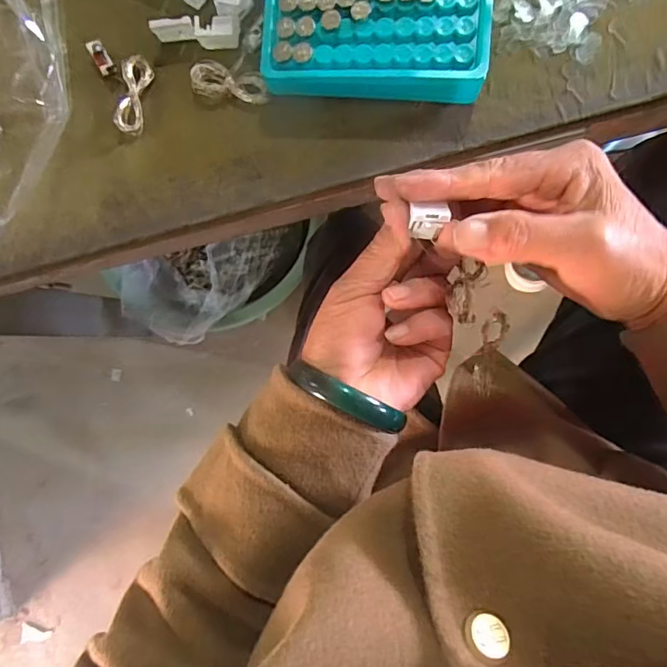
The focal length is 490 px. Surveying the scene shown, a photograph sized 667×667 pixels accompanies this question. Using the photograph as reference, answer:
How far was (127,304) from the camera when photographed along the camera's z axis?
0.873m

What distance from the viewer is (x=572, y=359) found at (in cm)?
40.0

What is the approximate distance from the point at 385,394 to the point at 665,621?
142 millimetres

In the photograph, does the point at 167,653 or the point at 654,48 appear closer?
the point at 167,653

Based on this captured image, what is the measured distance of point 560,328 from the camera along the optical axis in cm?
41.9

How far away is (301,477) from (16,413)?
1044 mm

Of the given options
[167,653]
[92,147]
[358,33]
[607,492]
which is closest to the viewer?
[607,492]

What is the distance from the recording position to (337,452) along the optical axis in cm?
24.9

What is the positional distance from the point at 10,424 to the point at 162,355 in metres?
0.363

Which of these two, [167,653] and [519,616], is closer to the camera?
[519,616]

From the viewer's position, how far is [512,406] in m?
0.346

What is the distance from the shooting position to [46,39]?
30.9 cm

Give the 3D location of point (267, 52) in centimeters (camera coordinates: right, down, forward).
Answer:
(-3.9, -16.5, 28.6)

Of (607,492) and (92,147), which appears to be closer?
(607,492)

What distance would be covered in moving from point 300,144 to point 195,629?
0.927ft

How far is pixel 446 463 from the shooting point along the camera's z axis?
0.690 ft

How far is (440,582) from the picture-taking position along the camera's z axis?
18.0 centimetres

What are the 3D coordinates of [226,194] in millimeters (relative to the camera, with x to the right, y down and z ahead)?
(-70, -91, 320)

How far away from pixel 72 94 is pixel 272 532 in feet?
0.990

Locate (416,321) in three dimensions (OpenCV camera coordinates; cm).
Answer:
(4.4, -0.6, 26.0)

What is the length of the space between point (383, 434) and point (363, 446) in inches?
0.48

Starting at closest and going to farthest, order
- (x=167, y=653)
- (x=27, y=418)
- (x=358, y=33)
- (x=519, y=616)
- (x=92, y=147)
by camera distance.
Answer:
(x=519, y=616) → (x=167, y=653) → (x=358, y=33) → (x=92, y=147) → (x=27, y=418)

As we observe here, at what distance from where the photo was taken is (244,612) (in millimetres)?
242
